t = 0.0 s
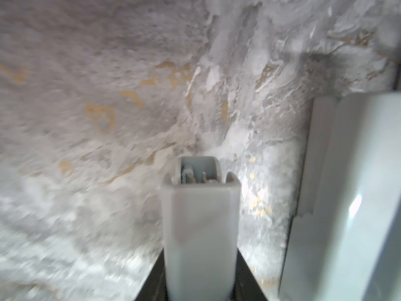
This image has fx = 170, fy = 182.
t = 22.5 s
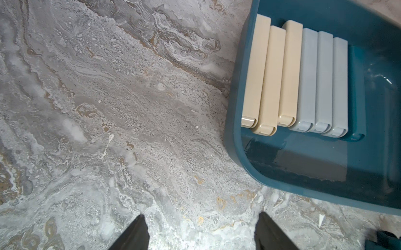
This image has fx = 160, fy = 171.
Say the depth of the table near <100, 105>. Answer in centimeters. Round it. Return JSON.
{"answer_cm": 20}
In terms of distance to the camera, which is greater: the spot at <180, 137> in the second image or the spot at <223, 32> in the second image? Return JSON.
{"answer": "spot at <223, 32> in the second image"}
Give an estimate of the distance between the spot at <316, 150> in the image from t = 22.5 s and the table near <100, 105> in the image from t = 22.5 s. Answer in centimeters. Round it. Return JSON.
{"answer_cm": 31}
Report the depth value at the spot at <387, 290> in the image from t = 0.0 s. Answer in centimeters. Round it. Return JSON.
{"answer_cm": 9}
